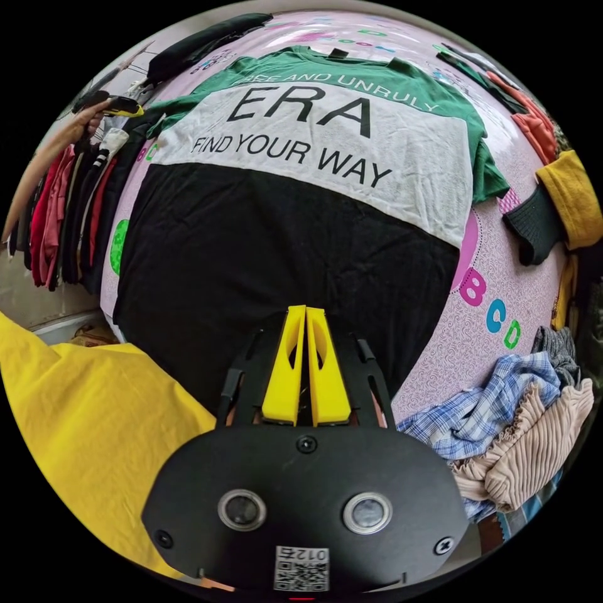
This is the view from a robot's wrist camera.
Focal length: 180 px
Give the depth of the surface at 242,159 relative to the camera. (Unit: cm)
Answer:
Estimated at 21.4 centimeters.
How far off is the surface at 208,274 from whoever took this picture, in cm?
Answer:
Around 25.7 centimeters.
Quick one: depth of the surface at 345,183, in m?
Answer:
Estimated at 0.194 meters.
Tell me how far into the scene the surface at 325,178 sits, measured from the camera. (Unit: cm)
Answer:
Roughly 19.9 centimeters.
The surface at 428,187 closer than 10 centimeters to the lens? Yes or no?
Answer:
no
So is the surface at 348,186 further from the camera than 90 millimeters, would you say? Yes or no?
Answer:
yes
